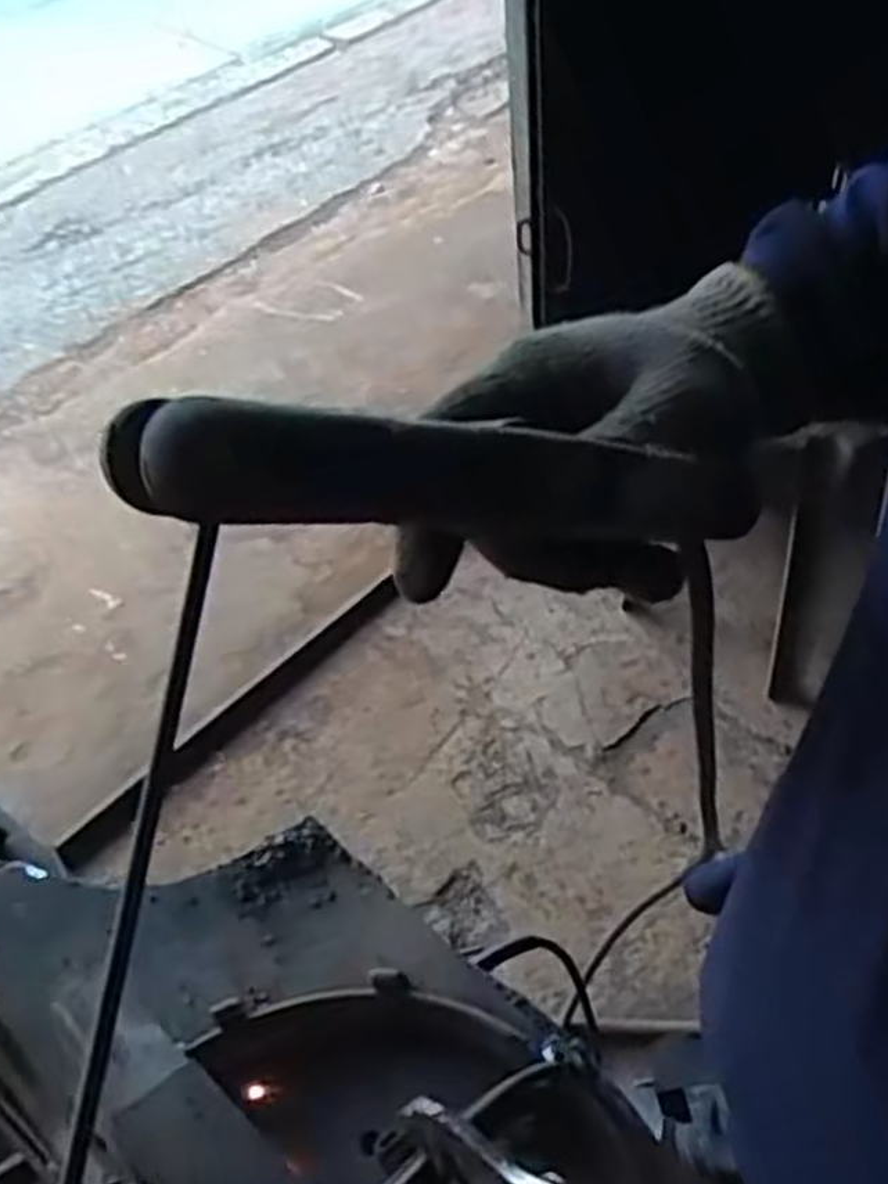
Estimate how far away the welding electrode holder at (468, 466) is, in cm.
25.0
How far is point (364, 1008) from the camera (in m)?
0.38
